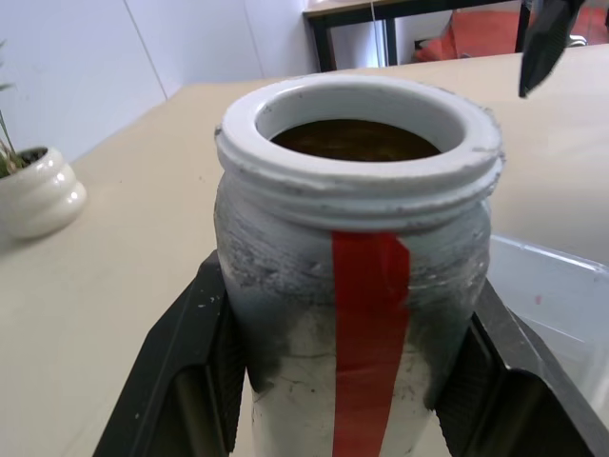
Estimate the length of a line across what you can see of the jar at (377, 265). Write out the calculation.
Real size ≈ 4.3 cm
Opposite edges: (221, 265), (486, 265)
Size in the image = 486 - 221 = 265 px
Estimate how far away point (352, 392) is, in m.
0.064
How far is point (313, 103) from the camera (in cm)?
6.7
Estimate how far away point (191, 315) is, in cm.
6.4
